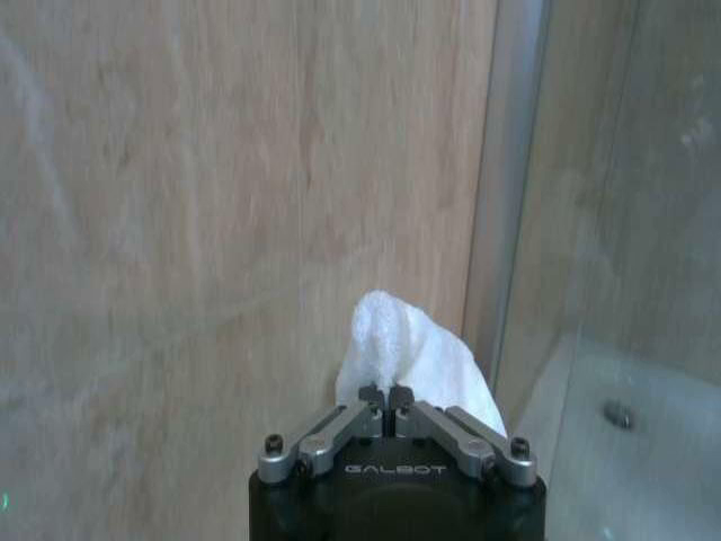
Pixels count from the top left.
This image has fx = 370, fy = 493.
i need the depth for the towel located at column 408, row 353 -> 7.5 inches.
Estimate how far from the lens the spot at column 563, row 96 is. -> 13.3 inches.
Check whether the distance from the camera to the spot at column 184, row 202 is below 10 inches. Answer yes or no. -> Yes.
is the spot at column 268, row 69 nearer to camera compared to the spot at column 119, row 318
Answer yes or no. -> No.
how far away is the beige wall located at column 204, row 227 from the camera in this shot -> 6.0 inches.
From the viewpoint of this shot, is the spot at column 16, row 416 under 10 inches away? Answer yes or no. -> Yes.
Are the camera and the spot at column 28, row 62 less than 10 inches apart? Answer yes or no. -> Yes.
Checking: how far is the spot at column 12, row 56 from my camera right now? -> 3.9 inches.
